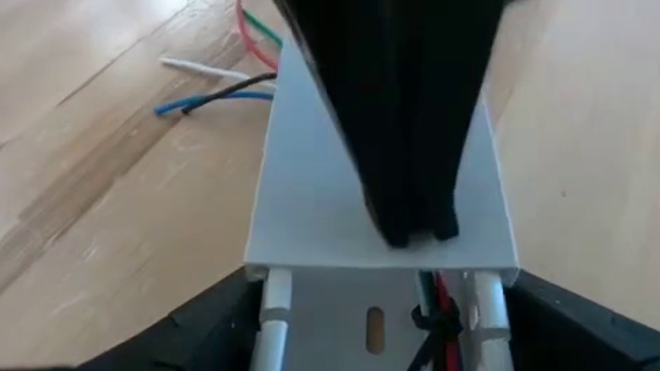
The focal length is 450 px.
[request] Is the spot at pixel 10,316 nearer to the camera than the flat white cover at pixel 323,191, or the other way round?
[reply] The flat white cover at pixel 323,191
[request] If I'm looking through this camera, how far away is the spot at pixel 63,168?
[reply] 7 inches
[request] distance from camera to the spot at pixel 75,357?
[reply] 5 inches
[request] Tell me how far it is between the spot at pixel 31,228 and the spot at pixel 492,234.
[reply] 6 inches
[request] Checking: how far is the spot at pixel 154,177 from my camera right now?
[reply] 7 inches
